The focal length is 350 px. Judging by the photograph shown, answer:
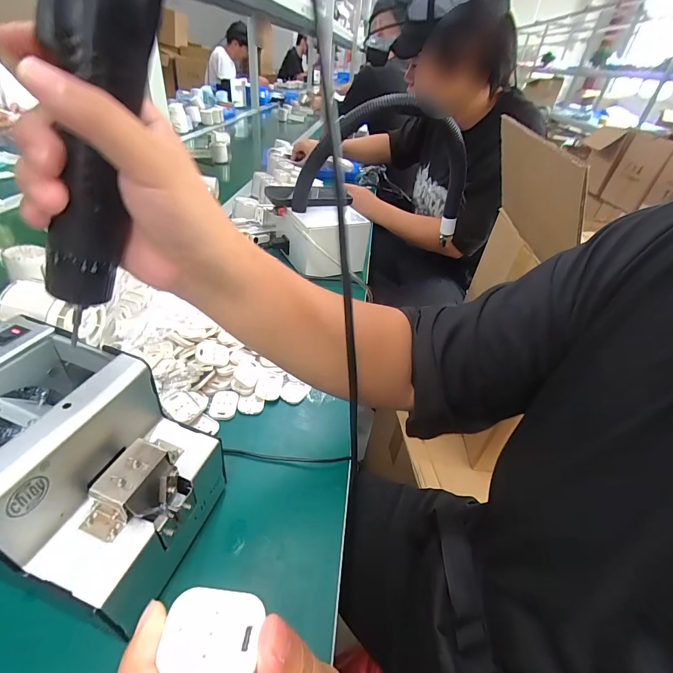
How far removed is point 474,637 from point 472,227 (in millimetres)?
725

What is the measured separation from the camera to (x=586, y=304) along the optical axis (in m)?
0.223

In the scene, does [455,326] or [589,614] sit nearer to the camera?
[589,614]

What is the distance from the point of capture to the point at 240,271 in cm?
22.6

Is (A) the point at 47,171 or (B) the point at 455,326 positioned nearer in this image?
(A) the point at 47,171

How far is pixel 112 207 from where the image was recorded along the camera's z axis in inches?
7.25

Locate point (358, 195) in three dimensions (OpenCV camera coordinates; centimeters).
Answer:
(5.4, -34.4, 86.2)

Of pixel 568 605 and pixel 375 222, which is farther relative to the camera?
pixel 375 222

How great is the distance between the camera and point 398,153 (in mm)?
1015

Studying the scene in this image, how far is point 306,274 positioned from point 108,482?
0.488 m

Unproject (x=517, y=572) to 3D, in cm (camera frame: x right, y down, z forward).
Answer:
(12.1, 15.8, 23.7)

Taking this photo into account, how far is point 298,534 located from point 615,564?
0.259 meters

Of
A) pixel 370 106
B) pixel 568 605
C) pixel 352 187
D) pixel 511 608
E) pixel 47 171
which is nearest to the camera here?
pixel 47 171

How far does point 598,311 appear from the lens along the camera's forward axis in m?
0.218

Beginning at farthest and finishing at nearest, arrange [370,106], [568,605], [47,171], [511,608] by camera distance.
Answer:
1. [370,106]
2. [511,608]
3. [568,605]
4. [47,171]

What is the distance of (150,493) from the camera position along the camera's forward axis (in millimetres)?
245

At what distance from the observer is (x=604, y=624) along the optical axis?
175 millimetres

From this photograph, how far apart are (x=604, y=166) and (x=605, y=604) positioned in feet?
8.759

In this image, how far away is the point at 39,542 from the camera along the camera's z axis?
0.708 ft

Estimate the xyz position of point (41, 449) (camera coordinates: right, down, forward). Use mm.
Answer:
(-171, 65, 205)

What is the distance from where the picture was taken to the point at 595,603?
18.2 cm

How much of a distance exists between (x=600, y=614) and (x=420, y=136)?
105.6 centimetres

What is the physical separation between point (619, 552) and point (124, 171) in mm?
310
